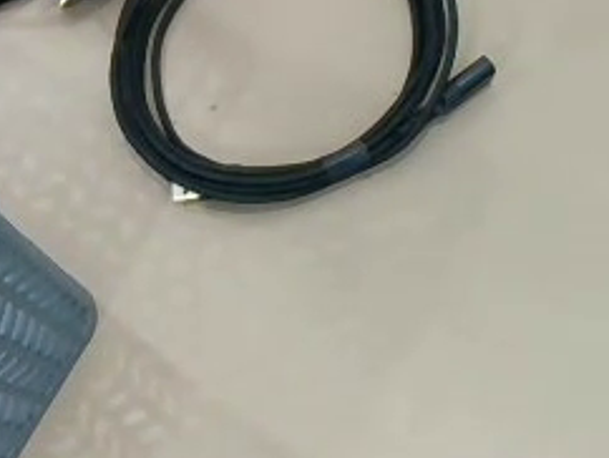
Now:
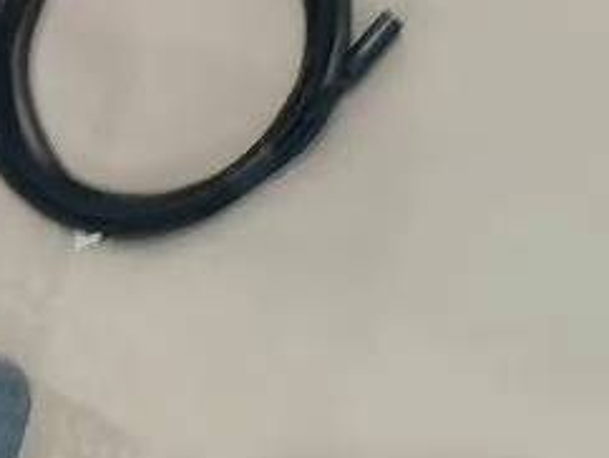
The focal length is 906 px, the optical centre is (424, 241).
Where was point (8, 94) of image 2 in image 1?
[140, 64]
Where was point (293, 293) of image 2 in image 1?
[357, 278]
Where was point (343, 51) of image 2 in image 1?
[442, 81]
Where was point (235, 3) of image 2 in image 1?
[354, 29]
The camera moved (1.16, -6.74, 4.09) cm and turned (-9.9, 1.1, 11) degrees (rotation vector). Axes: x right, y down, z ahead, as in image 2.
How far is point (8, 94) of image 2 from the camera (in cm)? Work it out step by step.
Same point in image 1: (140, 64)
Lens distortion: too large to triangulate
Depth by eye ≈ 36.5 cm
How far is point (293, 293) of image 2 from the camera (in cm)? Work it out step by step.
Same point in image 1: (357, 278)
Lens distortion: small
Corrected for the turn = (357, 278) rotated by (9.9, -1.1, -11) degrees = (332, 136)
Parallax in y = 136 − 293 = -157 px
Pixels from centre = 136 − 241 = -105 px
Depth = (focal length × move down − pixels from centre × move ahead) ÷ parallax = (906 × (-6.74) − (-105) × 4.09) ÷ (-157) = (-6106.44 − (-429.45)) ÷ (-157) = -5676.99 ÷ (-157) = 36.2 cm
